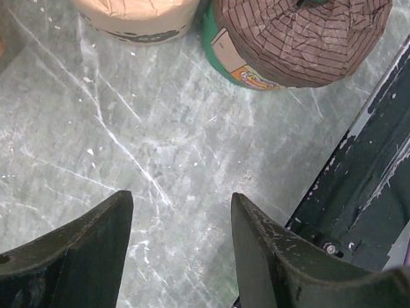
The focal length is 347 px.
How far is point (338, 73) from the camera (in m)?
0.227
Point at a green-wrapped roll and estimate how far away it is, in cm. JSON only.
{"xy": [302, 18], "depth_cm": 21.2}
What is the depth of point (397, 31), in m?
0.355
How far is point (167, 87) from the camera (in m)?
0.333
